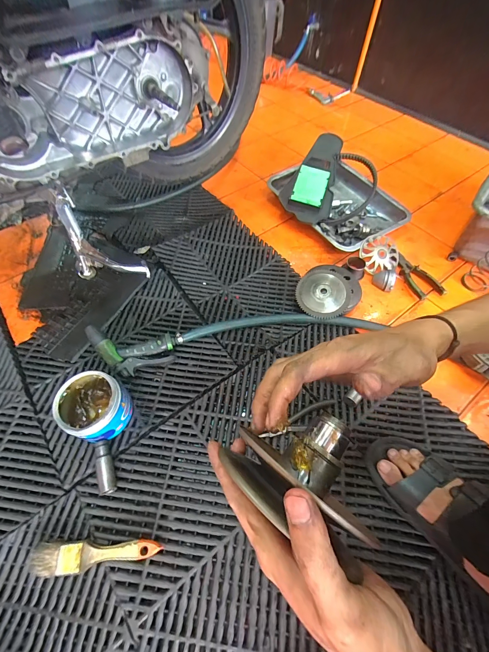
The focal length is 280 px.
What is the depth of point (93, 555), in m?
0.390
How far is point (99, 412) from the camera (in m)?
0.443
